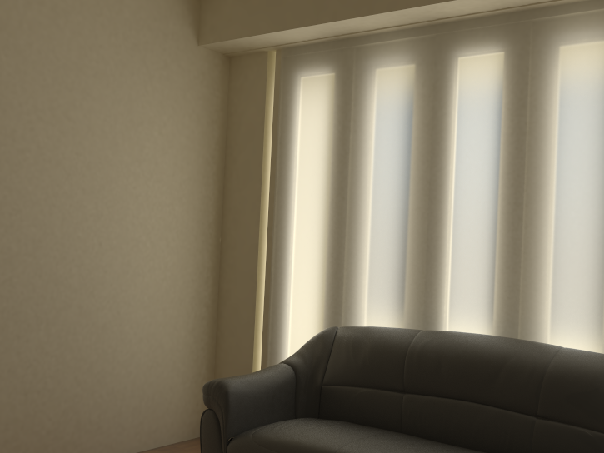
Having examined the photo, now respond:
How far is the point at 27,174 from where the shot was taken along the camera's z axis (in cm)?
396

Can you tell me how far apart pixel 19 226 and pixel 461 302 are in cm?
237

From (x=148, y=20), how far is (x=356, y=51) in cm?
129

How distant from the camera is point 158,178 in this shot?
4.65 meters

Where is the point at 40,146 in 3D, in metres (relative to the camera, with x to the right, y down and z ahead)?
(-1.41, -0.43, 4.01)

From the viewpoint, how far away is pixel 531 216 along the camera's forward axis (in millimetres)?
3710

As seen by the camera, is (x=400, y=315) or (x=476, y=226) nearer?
(x=476, y=226)

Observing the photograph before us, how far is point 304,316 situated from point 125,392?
117cm

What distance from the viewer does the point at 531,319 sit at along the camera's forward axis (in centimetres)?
369

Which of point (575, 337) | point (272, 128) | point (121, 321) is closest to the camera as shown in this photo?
point (575, 337)

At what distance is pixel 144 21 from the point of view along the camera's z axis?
454 cm

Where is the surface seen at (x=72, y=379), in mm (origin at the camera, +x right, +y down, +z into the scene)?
(-1295, 862, 4201)

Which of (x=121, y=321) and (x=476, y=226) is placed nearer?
(x=476, y=226)

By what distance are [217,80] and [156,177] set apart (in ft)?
2.82

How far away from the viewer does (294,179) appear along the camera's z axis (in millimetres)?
4689

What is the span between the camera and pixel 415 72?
417 cm

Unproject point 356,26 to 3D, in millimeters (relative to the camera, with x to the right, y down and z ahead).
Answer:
(313, -1156, 4257)

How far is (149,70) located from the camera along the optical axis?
4580 mm

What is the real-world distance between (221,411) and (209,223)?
1.72 m

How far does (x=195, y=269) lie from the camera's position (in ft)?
16.1

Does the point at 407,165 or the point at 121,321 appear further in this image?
the point at 121,321

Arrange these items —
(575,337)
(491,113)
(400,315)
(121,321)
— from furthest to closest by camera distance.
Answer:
(121,321) → (400,315) → (491,113) → (575,337)

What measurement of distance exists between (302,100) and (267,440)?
220 centimetres
